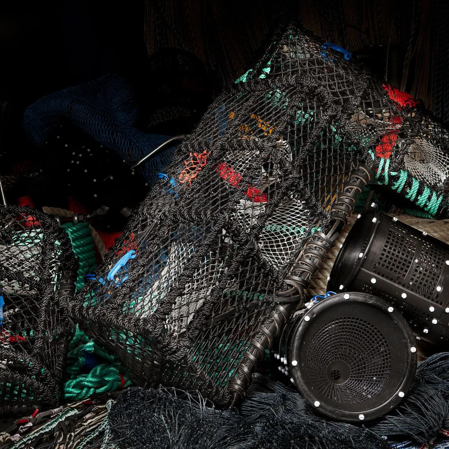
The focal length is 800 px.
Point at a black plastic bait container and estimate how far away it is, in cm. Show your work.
Position in the image: (349, 356)
Edges: (282, 335), (414, 375)
Size in pixels = √((414 − 282)² + (375 − 335)²) = 138 px
Actual size ≈ 23.1 cm
Depth = focal length × actual size / size in pixels = 800 × 23.1 / 138 = 133.9 cm
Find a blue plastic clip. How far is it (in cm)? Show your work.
Position in the image: (120, 265)
Edges: (101, 283), (133, 249)
Size in pixels = √((133 − 101)² + (283 − 249)²) = 47 px
Actual size ≈ 8.0 cm
Depth = focal length × actual size / size in pixels = 800 × 8.0 / 47 = 136.2 cm
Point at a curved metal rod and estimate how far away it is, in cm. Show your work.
Position in the image: (161, 147)
Edges: (131, 167), (189, 134)
Size in pixels = √((189 − 131)² + (167 − 134)²) = 67 px
Actual size ≈ 14.6 cm
Depth = focal length × actual size / size in pixels = 800 × 14.6 / 67 = 174.3 cm
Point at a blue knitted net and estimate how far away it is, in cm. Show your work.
Position in the image: (99, 120)
Edges: (40, 98), (173, 150)
Size in pixels = √((173 − 40)² + (150 − 98)²) = 143 px
Actual size ≈ 33.0 cm
Depth = focal length × actual size / size in pixels = 800 × 33.0 / 143 = 184.6 cm
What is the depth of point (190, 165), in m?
1.46
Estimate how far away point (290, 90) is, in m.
1.48
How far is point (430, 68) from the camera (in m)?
2.09
